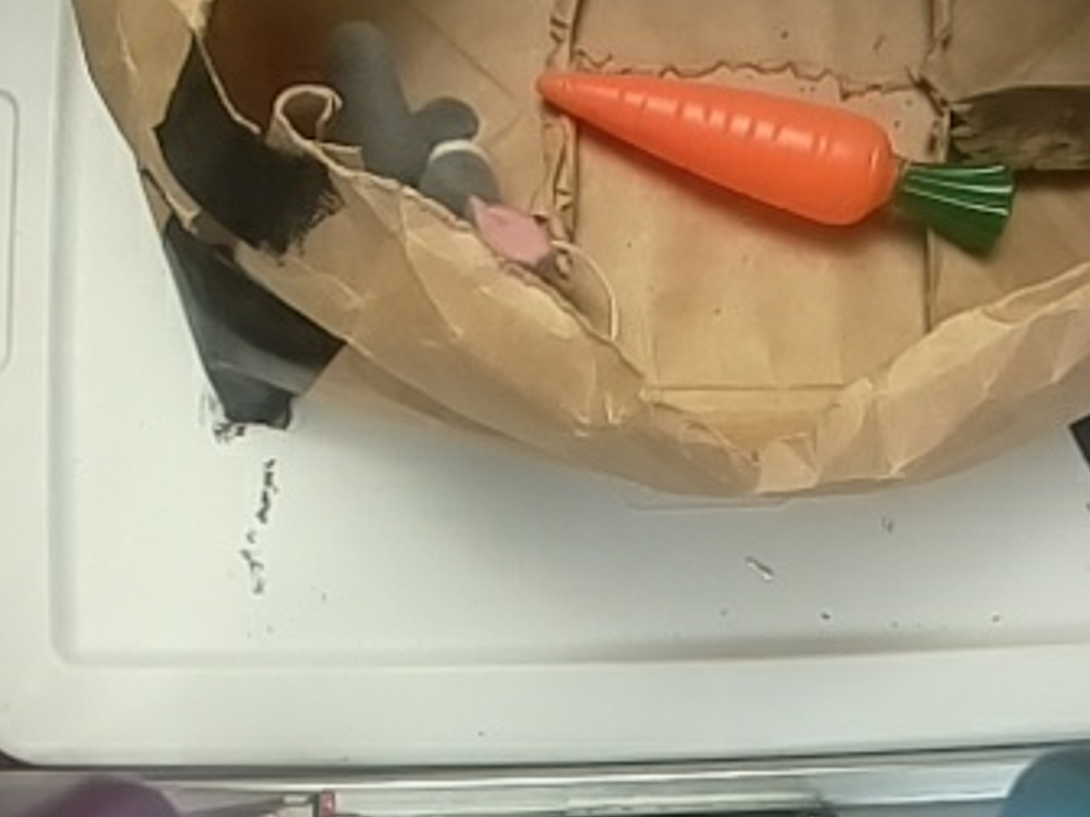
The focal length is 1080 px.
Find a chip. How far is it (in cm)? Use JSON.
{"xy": [1059, 128], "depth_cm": 27.5}
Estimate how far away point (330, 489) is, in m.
0.282
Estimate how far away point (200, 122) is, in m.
0.159
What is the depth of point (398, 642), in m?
0.278
